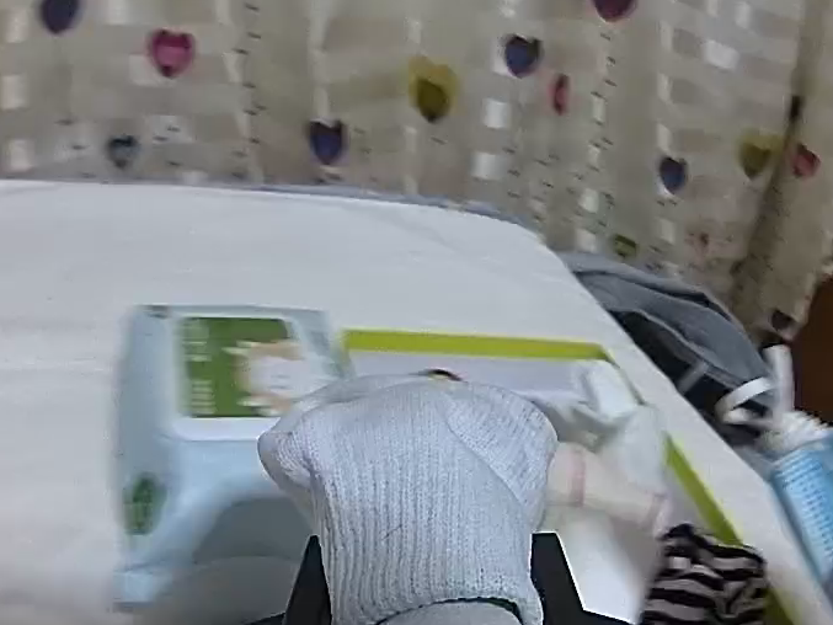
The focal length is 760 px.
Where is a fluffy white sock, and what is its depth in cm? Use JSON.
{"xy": [417, 477], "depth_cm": 10.1}
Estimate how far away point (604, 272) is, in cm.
81.7
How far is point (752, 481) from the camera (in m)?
0.400
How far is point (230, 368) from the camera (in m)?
0.275
